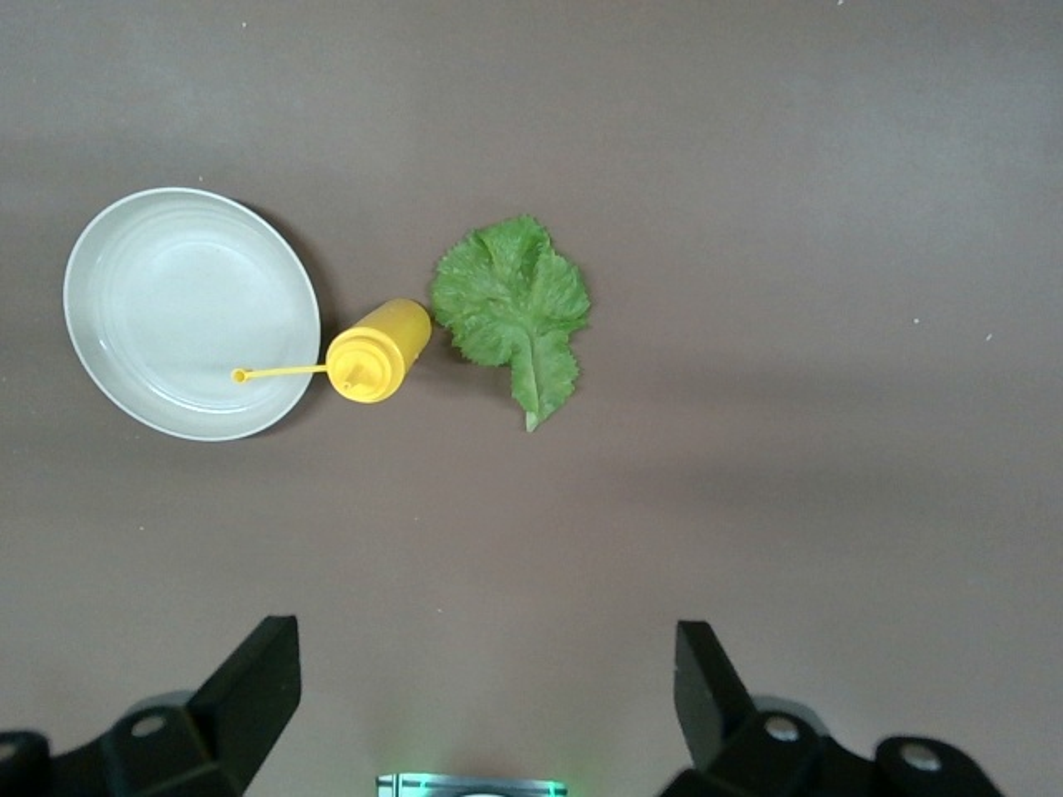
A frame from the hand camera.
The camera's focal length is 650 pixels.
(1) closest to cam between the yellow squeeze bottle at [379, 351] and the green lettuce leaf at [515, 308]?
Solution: yellow squeeze bottle
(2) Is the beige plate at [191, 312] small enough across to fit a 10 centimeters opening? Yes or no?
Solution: No.
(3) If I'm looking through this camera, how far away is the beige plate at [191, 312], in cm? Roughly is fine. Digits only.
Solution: 52
